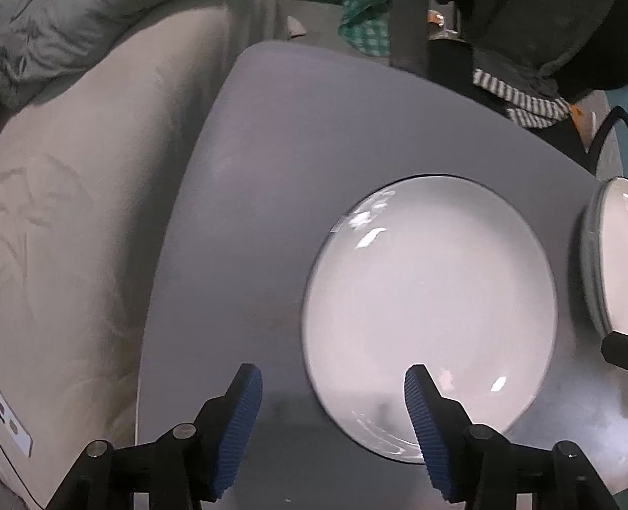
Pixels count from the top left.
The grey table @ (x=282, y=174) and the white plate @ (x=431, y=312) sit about 13 cm from each other.
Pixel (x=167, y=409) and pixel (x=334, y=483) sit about 12 cm from each other.
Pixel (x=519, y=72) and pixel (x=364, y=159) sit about 57 cm from each other.
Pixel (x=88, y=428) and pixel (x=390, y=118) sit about 66 cm from each other.
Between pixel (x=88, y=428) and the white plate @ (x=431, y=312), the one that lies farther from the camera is pixel (x=88, y=428).
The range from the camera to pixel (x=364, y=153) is 20 cm.
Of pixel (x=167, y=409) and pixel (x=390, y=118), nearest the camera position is pixel (x=167, y=409).
